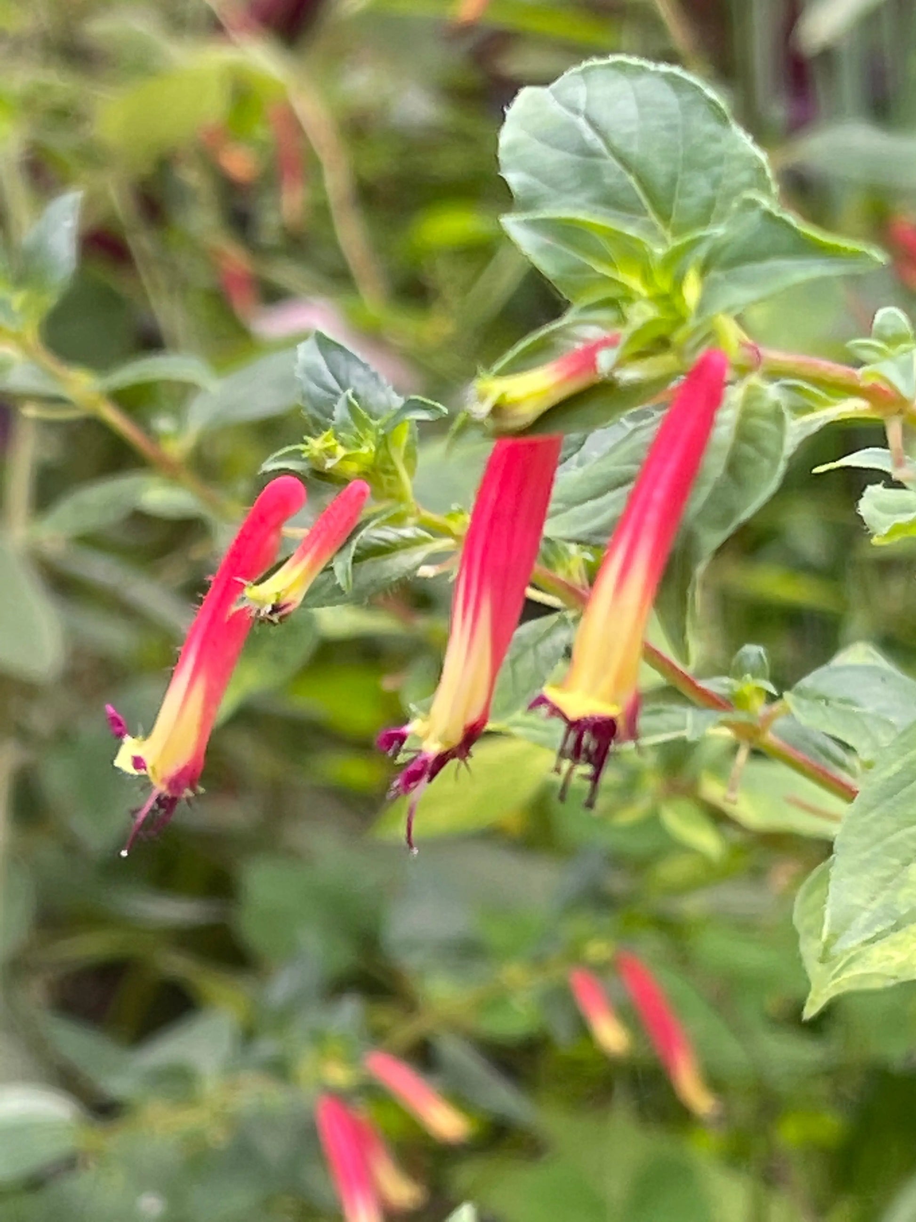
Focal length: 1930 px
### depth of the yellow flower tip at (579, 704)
0.120 m.

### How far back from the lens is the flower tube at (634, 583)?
0.121 m.

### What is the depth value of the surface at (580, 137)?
0.130 m.

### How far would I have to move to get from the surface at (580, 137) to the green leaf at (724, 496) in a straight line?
0.026 m.

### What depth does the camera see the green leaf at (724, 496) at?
0.128 m.

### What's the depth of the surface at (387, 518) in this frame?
0.142 m.

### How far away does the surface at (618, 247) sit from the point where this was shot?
0.127 m.

